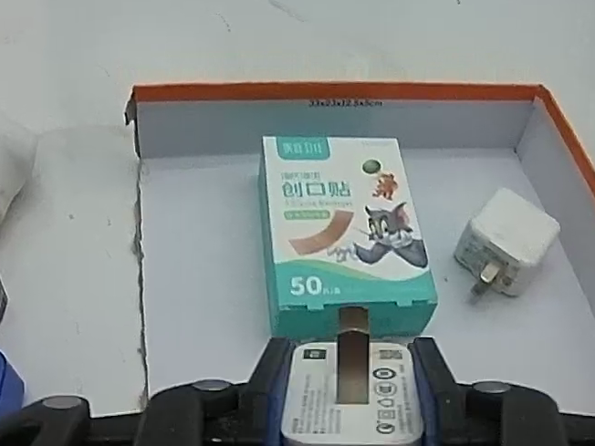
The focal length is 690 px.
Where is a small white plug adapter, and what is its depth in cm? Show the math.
Pixel: (506, 239)
Endpoints: (468, 223), (538, 268)
Size in the image = √((538 - 468)² + (268 - 223)²) = 83 px
Actual size ≈ 4.1 cm
Distance from the camera = focal length × actual size / size in the image = 690 × 4.1 / 83 = 34.1 cm
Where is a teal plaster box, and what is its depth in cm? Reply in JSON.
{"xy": [347, 234], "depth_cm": 30.7}
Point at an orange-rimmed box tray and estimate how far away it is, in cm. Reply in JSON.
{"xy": [573, 220], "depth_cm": 35.9}
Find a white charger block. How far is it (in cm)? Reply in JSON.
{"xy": [353, 430], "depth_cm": 11.1}
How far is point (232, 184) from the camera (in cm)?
35.6
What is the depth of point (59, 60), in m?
0.404
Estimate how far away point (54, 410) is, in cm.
9.3
